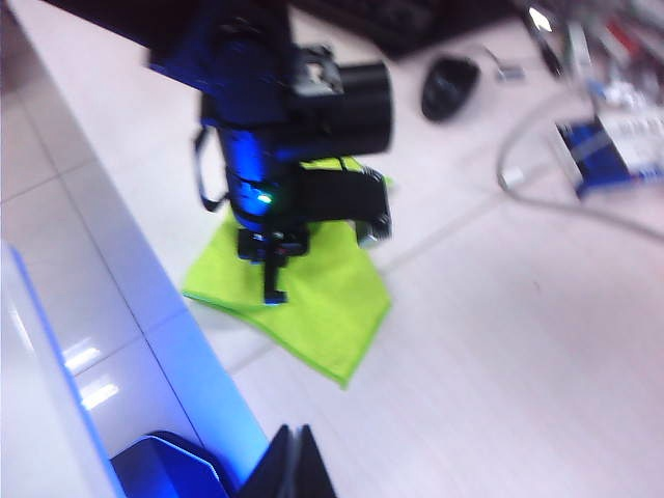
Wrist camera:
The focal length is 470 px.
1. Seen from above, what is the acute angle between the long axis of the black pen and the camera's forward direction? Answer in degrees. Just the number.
12
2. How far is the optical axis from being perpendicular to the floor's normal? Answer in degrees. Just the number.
62
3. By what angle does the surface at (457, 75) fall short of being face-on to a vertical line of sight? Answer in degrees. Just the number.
7
